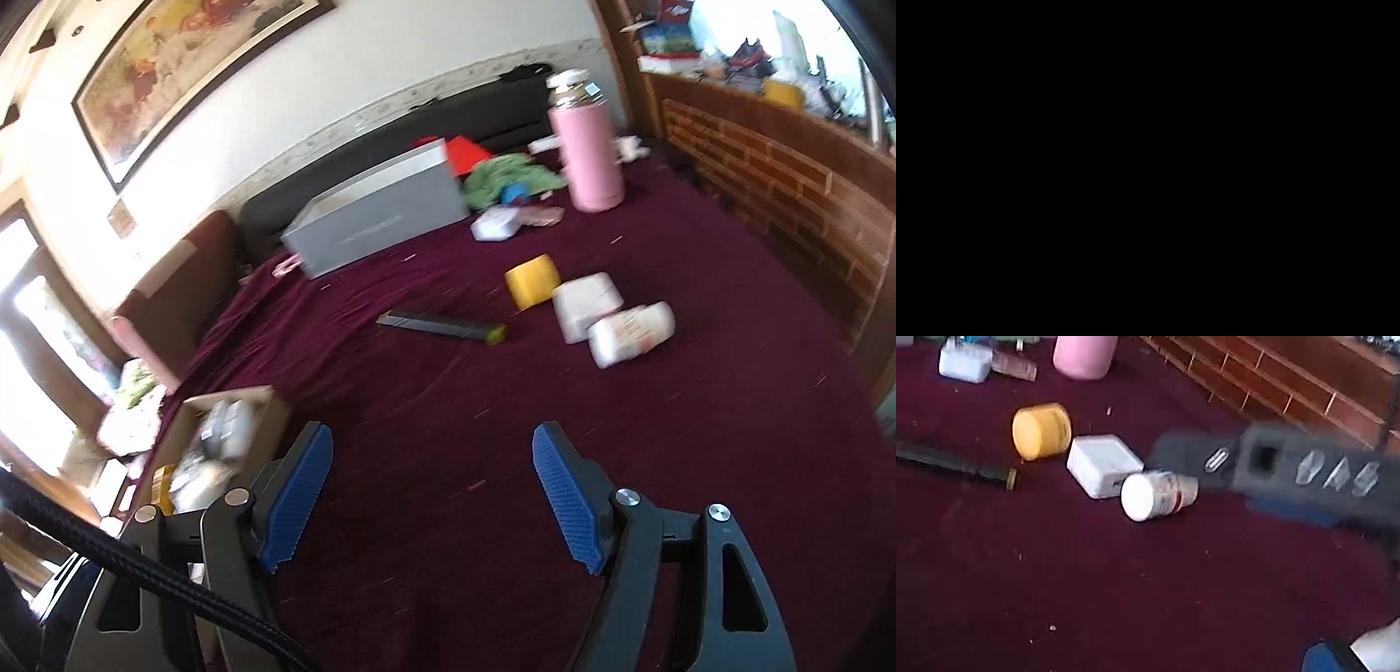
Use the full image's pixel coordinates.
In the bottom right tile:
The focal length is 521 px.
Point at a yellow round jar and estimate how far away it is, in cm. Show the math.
Pixel: (1043, 432)
Edges: (1012, 436), (1071, 428)
Apparent size = sqrt((1071 - 1012)^2 + (436 - 428)^2) = 60 px
Actual size ≈ 4.8 cm
Distance from the camera = focal length * actual size / apparent size = 521 * 4.8 / 60 = 41.7 cm
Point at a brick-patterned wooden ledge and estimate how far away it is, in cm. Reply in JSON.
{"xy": [1288, 347], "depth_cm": 99.6}
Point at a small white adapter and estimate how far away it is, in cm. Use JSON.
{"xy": [964, 360], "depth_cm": 49.2}
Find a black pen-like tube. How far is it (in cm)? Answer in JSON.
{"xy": [924, 457], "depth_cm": 36.4}
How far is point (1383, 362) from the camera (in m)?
0.849
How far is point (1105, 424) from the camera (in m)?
0.498
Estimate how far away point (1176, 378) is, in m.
0.628
